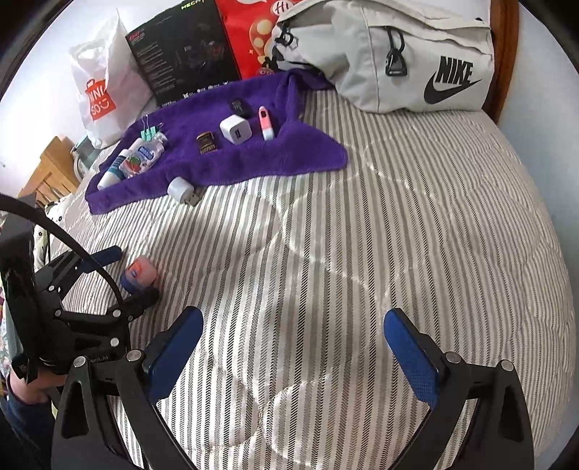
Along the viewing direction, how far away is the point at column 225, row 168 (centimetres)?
20.0
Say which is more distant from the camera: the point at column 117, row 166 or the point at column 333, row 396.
point at column 117, row 166
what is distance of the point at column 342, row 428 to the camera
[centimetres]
10.6
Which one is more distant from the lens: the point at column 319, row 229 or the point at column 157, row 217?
point at column 157, row 217
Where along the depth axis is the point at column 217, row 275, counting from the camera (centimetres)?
17.1
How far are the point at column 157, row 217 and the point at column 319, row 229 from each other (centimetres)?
18.1
